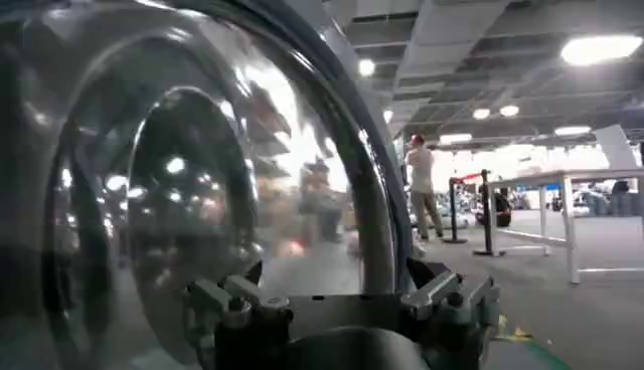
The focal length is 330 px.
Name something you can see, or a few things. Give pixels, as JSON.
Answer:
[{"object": "glass bulge", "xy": [172, 192]}]

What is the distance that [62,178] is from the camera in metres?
0.241

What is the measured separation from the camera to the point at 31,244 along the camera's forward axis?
26.3 centimetres
